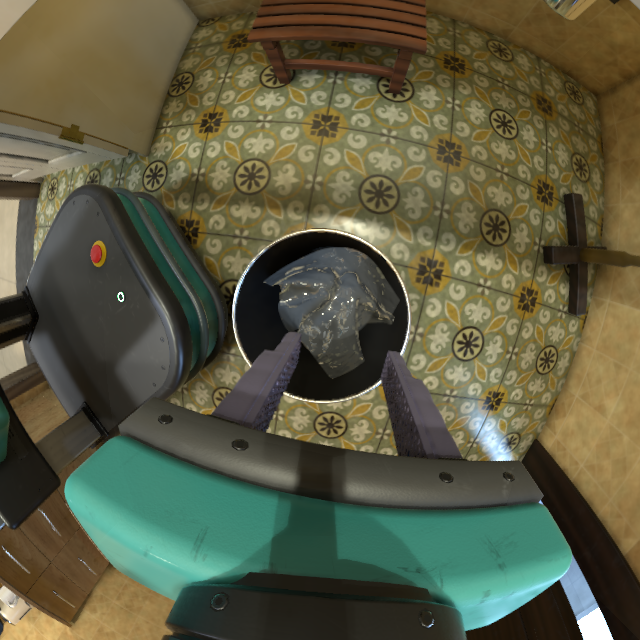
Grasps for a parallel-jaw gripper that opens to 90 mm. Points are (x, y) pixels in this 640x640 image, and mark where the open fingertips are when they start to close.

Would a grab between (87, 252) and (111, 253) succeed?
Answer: Yes

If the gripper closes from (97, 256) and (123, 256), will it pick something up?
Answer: No

